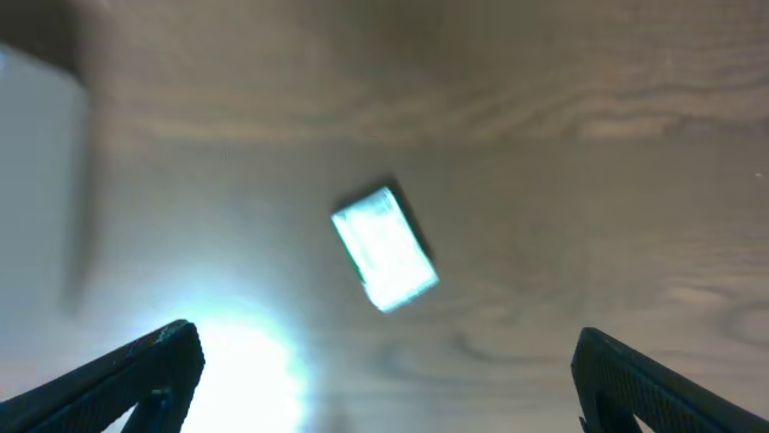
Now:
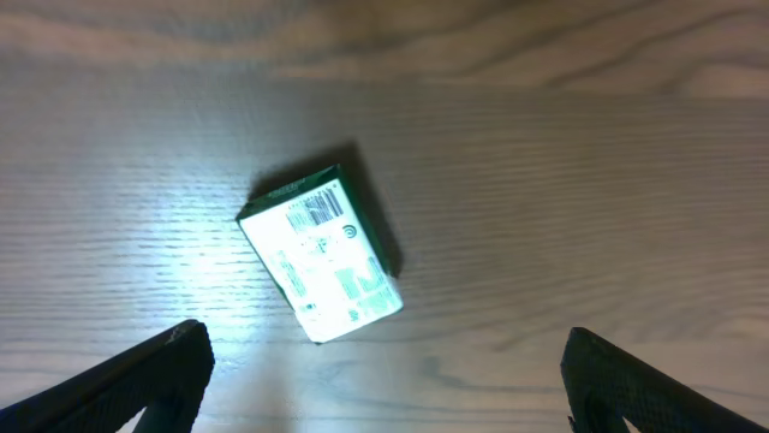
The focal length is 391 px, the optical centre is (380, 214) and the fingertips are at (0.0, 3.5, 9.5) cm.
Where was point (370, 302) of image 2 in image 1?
[417, 276]
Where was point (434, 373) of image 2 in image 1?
[461, 347]
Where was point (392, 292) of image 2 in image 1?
[430, 269]
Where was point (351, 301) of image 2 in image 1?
[404, 274]
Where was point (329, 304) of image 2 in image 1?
[390, 276]
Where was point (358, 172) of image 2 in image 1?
[399, 191]
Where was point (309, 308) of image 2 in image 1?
[376, 279]
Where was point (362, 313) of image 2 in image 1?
[412, 285]
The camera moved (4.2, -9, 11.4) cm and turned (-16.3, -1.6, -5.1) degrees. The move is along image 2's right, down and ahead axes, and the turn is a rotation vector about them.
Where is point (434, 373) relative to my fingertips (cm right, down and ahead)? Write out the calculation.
Same point in image 1: (461, 347)
Lens distortion: small
Without the rotation = (461, 347) rotated by (16.3, 1.6, 5.1) degrees = (461, 238)
Disparity in y = 238 − 373 = -135 px
Pixels from centre = 238 − 214 = 24 px
Depth = (focal length × move down − pixels from centre × move ahead) / disparity = (391 × (-9) − 24 × 11.4) / (-135) = (-3519 − 273.6) / (-135) = -3792.6 / (-135) = 28.1 cm
Right of the camera = (x − centre x) × depth / focal length = (434 − 380) × 28.1 / 391 = 3.9 cm
Down from the camera = (y − centre y) × depth / focal length = (373 − 214) × 28.1 / 391 = 11.4 cm
From the fingertips = (right, down, depth) − fingertips = (3.9, 11.4, 28.1) − (0.0, 3.5, 9.5) = (3.9, 7.9, 18.6) cm
If I closed now, would that point be between the fingertips? no
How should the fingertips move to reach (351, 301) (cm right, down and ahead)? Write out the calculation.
Same point in image 1: (404, 274)
Lens distortion: small
Without the rotation = (404, 274) rotated by (16.3, 1.6, 5.1) degrees = (414, 165)
Disparity in y = 165 − 301 = -136 px
Pixels from centre = 165 − 214 = -49 px
Depth = (focal length × move down − pixels from centre × move ahead) / disparity = (391 × (-9) − (-49) × 11.4) / (-136) = (-3519 − (-558.6)) / (-136) = -2960.4 / (-136) = 21.8 cm
Right of the camera = (x − centre x) × depth / focal length = (351 − 380) × 21.8 / 391 = -1.6 cm
Down from the camera = (y − centre y) × depth / focal length = (301 − 214) × 21.8 / 391 = 4.9 cm
From the fingertips = (right, down, depth) − fingertips = (-1.6, 4.9, 21.8) − (0.0, 3.5, 9.5) = (-1.6, 1.4, 12.3) cm
If I closed now, would that point be between the fingertips? no
